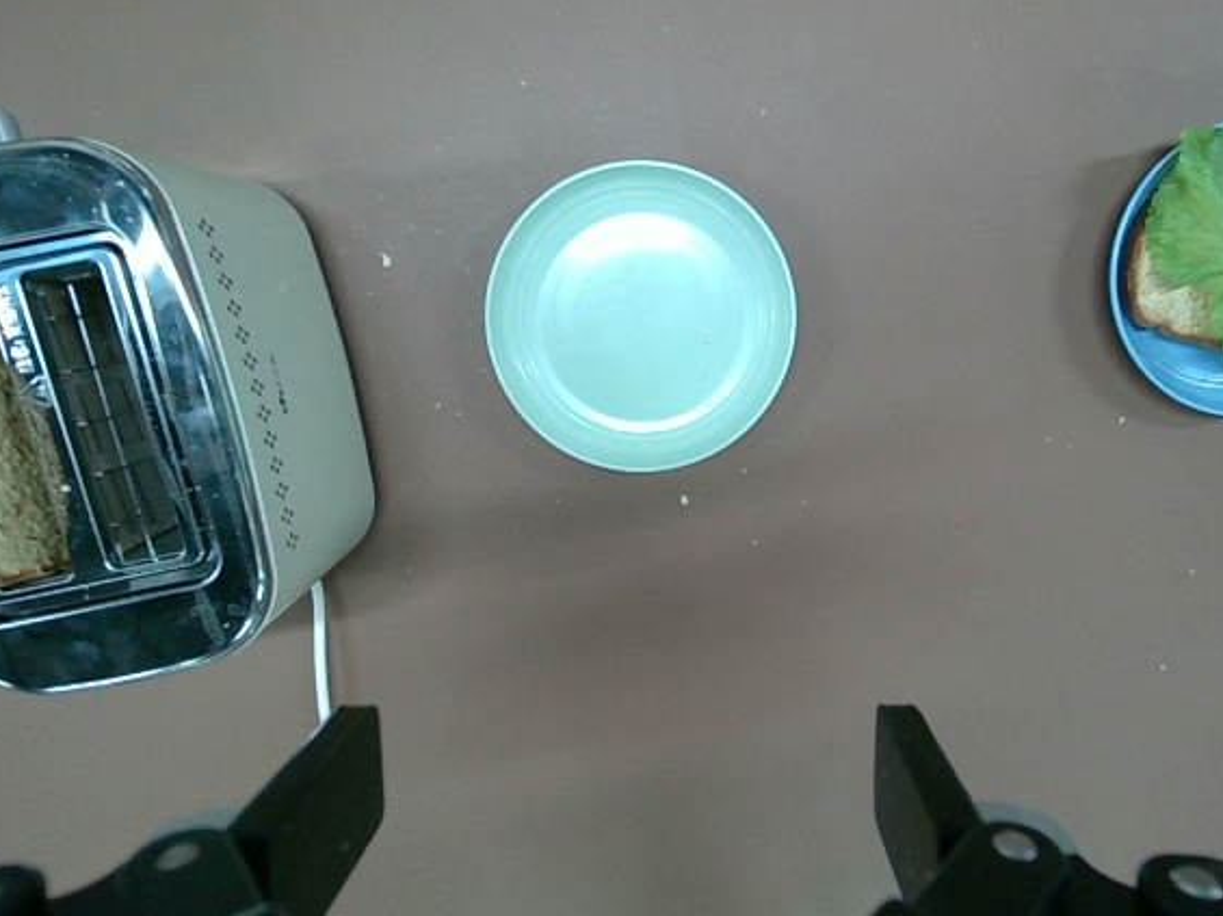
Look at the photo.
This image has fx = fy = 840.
[request] Which way should someone move the bread at (1176, 310) so it appears centred left-to-right in the photo, with the camera unchanged?
[reply] left
[request] With the gripper fingers opening to 110 mm, is the plate at (641, 308) too wide to fit between them? Reply YES or NO.
[reply] YES
[request] The bread at (1176, 310) stays put; if you carried the plate at (641, 308) there, would you move it right or left across the image?
[reply] right
[request] Relative to where the plate at (641, 308) is, is the toaster at (165, 330) closer to the lens or farther from it?
[reply] closer
[request] Which way must the bread at (1176, 310) move to reach the toaster at (165, 330), left or right?
[reply] left
[request] To get the toaster at (165, 330) over to the bread at (1176, 310), would it have to move closer to the camera or farther from the camera?
[reply] farther
